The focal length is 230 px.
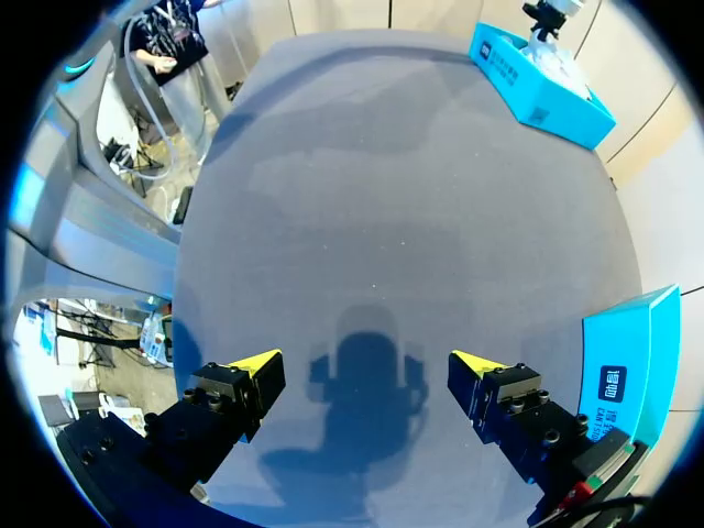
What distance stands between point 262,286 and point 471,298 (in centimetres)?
25.8

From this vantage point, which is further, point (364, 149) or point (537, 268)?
point (364, 149)

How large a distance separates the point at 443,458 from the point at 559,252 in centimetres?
34.3

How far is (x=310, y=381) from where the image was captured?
241 millimetres

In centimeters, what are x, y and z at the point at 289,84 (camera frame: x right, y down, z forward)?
(-17.5, -42.3, 37.6)

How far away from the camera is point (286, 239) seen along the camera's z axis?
0.282 meters

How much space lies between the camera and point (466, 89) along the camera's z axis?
36.6 centimetres

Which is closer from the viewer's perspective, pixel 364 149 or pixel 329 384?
pixel 329 384

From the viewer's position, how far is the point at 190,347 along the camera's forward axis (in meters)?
0.248

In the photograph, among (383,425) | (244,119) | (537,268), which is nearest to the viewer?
(383,425)

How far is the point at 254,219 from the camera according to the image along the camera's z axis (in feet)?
0.953

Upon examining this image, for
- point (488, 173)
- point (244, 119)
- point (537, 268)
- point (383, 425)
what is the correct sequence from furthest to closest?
1. point (244, 119)
2. point (488, 173)
3. point (537, 268)
4. point (383, 425)

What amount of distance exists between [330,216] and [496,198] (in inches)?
9.51

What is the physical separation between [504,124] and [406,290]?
399 mm

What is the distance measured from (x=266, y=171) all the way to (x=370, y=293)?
0.801 ft

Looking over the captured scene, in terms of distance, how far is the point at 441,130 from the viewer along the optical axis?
0.327 meters

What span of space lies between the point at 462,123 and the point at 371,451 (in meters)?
0.526

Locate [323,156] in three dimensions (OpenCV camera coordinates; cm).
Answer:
(-6.5, -17.1, 31.3)

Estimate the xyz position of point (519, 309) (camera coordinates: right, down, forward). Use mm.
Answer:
(201, 51, 254)

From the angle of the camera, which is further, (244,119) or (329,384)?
(244,119)

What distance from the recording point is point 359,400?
0.770ft

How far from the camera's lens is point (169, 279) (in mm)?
519

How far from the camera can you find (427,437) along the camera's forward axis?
22.0 centimetres
